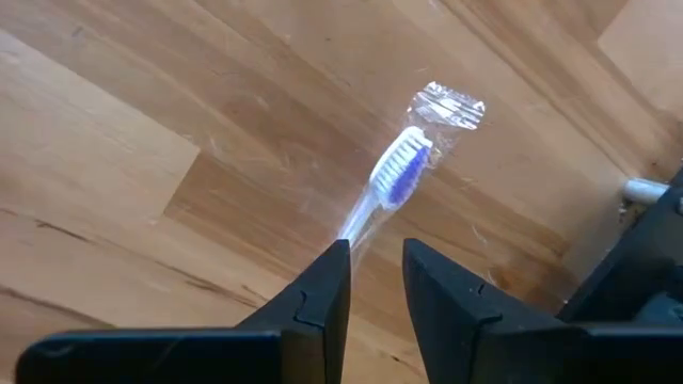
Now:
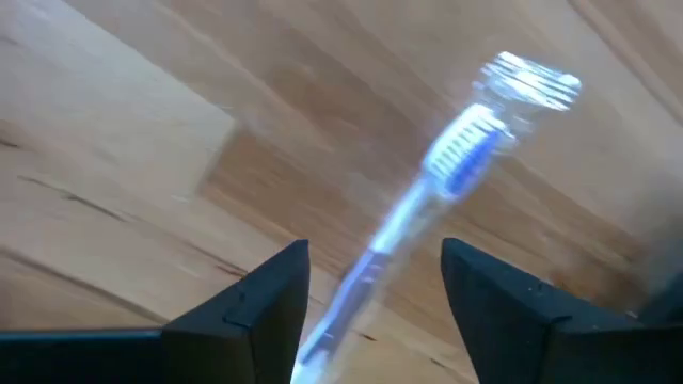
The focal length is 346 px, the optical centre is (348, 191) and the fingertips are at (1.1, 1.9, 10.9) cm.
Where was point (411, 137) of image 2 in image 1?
[357, 156]
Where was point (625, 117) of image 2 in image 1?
[537, 132]
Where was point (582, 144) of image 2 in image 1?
[502, 156]
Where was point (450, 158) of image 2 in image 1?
[389, 173]
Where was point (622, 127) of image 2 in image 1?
[535, 140]
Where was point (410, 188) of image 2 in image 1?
[360, 200]
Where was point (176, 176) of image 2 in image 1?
[145, 200]
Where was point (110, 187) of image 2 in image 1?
[84, 214]
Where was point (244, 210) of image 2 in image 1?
[210, 228]
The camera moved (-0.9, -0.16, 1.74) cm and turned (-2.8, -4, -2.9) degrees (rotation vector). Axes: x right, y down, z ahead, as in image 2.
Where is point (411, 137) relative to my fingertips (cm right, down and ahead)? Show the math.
Same point in image 1: (357, 156)
Lens distortion: small
Without the rotation = (357, 156) rotated by (2.8, 4, 2.9) degrees = (384, 140)
Shift in x = 384 − 411 = -27 px
Pixels from centre = 384 − 348 = 36 px
Depth = (focal length × move right − pixels from centre × move ahead) / shift = (346 × (-0.9) − 36 × 1.74) / (-27) = (-311.4 − 62.64) / (-27) = -374.04 / (-27) = 13.9 cm
Right of the camera = (x − centre x) × depth / focal length = (411 − 348) × 13.9 / 346 = 2.5 cm
Down from the camera = (y − centre y) × depth / focal length = (137 − 191) × 13.9 / 346 = -2.2 cm
Offset = (right, down, depth) − fingertips = (2.5, -2.2, 13.9) − (1.1, 1.9, 10.9) = (1.4, -4.1, 3.0) cm
Is that point where the fingertips would close? no
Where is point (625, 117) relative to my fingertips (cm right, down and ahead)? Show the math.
Same point in image 1: (537, 132)
Lens distortion: small
Without the rotation = (537, 132) rotated by (2.8, 4, 2.9) degrees = (575, 122)
Shift in x = 575 − 625 = -50 px
Pixels from centre = 575 − 348 = 227 px
Depth = (focal length × move right − pixels from centre × move ahead) / shift = (346 × (-0.9) − 227 × 1.74) / (-50) = (-311.4 − 394.98) / (-50) = -706.38 / (-50) = 14.1 cm
Right of the camera ≈ 11.5 cm
Down from the camera ≈ -3.0 cm
Offset = (right, down, depth) − fingertips = (11.5, -3.0, 14.1) − (1.1, 1.9, 10.9) = (10.4, -4.9, 3.2) cm
Is that point where the fingertips would close? no
